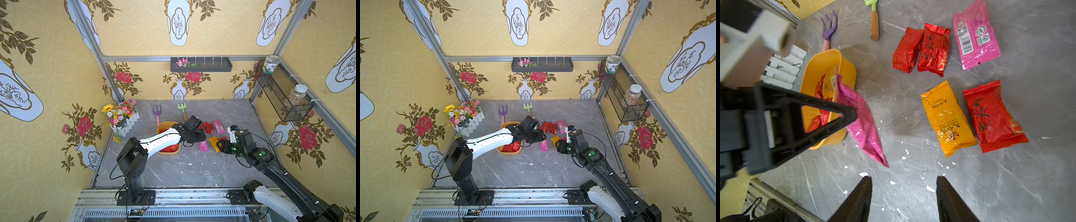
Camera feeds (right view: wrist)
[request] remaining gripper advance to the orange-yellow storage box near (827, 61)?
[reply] 34.0 centimetres
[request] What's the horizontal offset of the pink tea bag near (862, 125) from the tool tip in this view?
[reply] left by 5.4 centimetres
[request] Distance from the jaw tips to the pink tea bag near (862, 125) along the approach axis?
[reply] 7.9 centimetres
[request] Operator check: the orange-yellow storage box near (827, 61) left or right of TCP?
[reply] left
